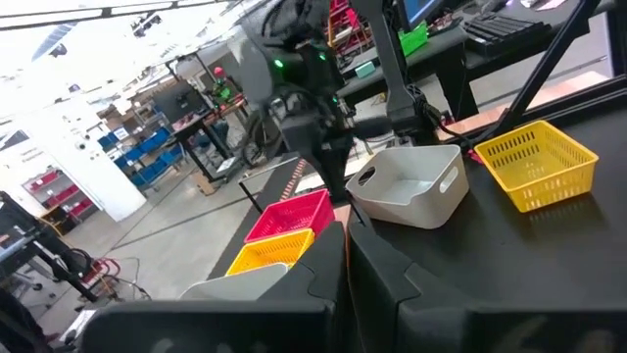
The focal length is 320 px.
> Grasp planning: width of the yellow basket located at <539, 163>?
Probably around 13.5 cm.
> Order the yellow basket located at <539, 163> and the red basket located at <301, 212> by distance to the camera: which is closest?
Looks like the yellow basket.
